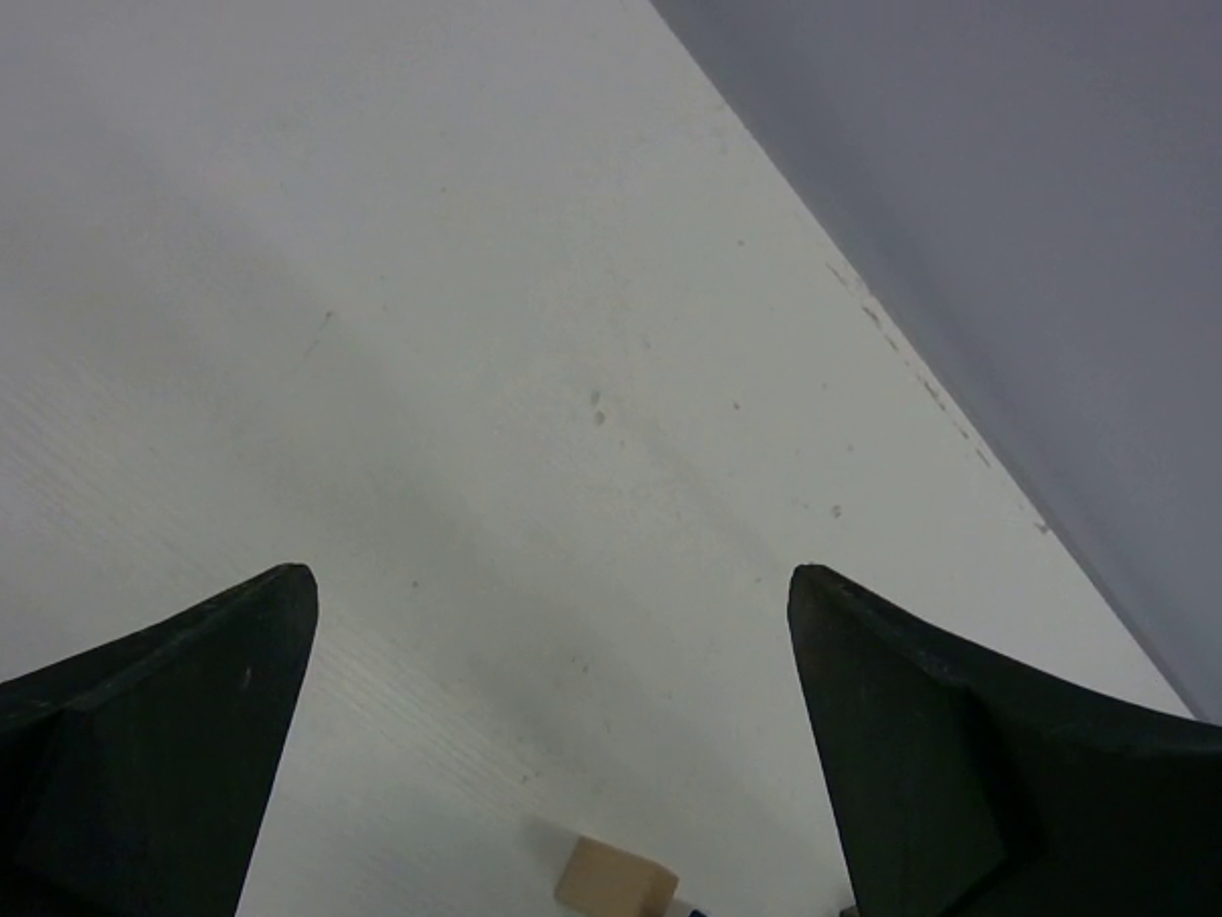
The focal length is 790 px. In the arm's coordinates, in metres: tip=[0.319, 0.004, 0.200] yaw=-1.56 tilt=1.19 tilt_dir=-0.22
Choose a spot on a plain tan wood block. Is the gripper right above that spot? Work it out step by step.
Plain tan wood block: pixel (612, 885)
Going straight down, the gripper lands at: (300, 674)
Offset right in the image ~ 0.130 m
Offset up in the image ~ -0.085 m
Image right, in the arm's axes = (cos(yaw), sin(yaw)) = (cos(-1.56), sin(-1.56)) = (0.011, -1.000)
Image up, in the arm's axes = (-sin(yaw), cos(yaw)) = (1.000, 0.011)
Move = offset right * image right + offset up * image up = 0.130 * (0.011, -1.000) + (-0.085) * (1.000, 0.011) = (-0.084, -0.131) m
New position = tip + move = (0.319, 0.004) + (-0.084, -0.131) = (0.235, -0.127) m
Distance to move = sqrt((-0.084)**2 + (-0.131)**2) = 0.156 m
Lined up (within 0.02 m)? 0.156 >= 0.02, so no
